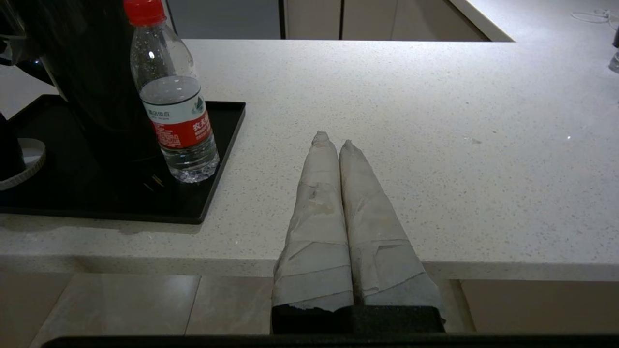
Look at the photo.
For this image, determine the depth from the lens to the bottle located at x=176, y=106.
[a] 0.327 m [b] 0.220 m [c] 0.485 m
a

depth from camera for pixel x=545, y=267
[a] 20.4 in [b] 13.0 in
b

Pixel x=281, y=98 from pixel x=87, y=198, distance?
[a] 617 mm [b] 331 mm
b

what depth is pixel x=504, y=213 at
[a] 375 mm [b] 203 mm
a

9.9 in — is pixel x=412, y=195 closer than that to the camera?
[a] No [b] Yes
a

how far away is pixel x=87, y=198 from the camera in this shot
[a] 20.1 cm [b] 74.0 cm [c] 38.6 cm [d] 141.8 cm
c

